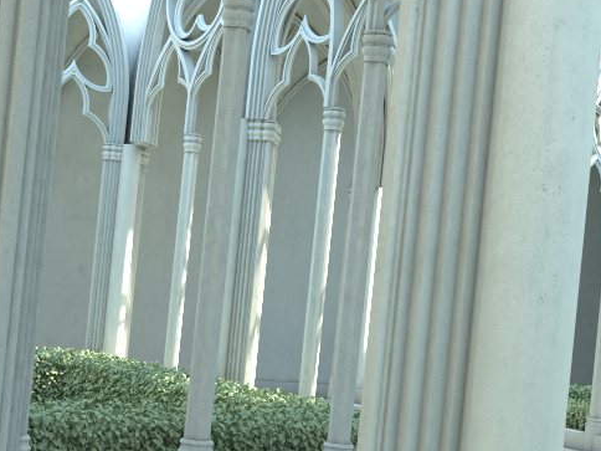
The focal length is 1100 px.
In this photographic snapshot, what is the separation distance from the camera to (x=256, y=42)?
44.2 feet

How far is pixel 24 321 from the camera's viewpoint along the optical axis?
713cm

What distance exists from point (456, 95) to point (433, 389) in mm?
820

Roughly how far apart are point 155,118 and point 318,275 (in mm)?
5433

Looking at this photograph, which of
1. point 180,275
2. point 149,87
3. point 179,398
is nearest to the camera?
point 179,398

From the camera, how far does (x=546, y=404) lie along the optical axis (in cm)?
297

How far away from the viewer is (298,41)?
1294 centimetres

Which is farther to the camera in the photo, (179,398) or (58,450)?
(179,398)

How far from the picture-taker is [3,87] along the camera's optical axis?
6985mm

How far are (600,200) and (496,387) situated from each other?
26.7 meters

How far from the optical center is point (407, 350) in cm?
308

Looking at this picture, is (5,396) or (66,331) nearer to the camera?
(5,396)

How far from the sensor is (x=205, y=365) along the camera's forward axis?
793 cm

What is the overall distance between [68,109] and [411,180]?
723 inches

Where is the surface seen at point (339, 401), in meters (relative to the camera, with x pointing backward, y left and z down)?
(-8.63, -0.31, 1.39)

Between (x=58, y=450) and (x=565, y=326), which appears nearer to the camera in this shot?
(x=565, y=326)

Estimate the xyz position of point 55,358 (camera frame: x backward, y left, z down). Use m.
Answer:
(-15.01, 3.39, 1.84)

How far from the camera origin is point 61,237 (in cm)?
2062

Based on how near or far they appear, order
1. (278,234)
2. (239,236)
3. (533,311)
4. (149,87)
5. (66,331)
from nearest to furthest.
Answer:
1. (533,311)
2. (239,236)
3. (149,87)
4. (66,331)
5. (278,234)

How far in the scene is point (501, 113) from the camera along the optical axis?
3082 mm

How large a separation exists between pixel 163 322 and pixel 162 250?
143 cm

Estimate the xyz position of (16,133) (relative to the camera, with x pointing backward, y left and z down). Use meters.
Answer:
(-6.94, 1.79, -0.58)

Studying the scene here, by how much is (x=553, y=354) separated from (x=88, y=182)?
18.6 meters
